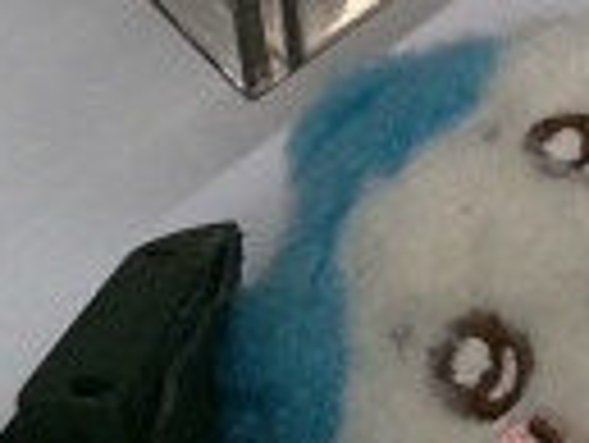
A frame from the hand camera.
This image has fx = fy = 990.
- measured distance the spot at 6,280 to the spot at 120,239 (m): 0.017
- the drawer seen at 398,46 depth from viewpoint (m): not visible
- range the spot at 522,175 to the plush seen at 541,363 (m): 0.014
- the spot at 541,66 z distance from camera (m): 0.078
